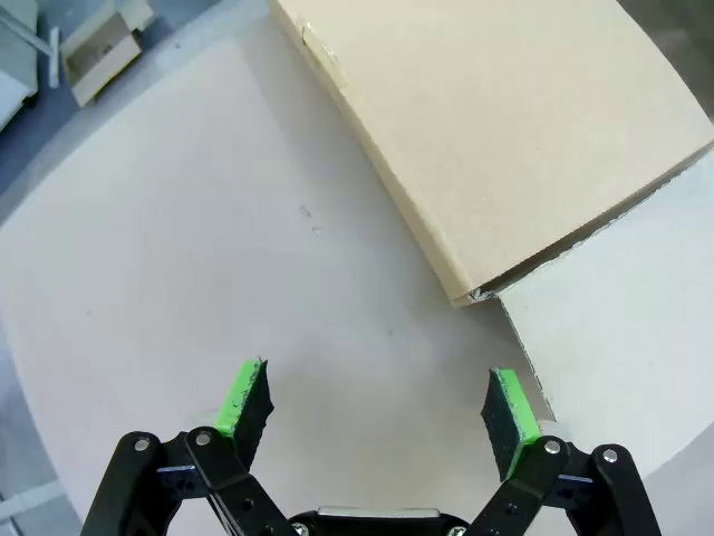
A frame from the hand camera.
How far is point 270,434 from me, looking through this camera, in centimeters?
24.2

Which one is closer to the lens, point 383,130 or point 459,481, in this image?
point 383,130

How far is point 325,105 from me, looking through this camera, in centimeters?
25.8

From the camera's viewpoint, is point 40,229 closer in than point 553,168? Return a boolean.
False

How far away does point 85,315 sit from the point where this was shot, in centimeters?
27.1

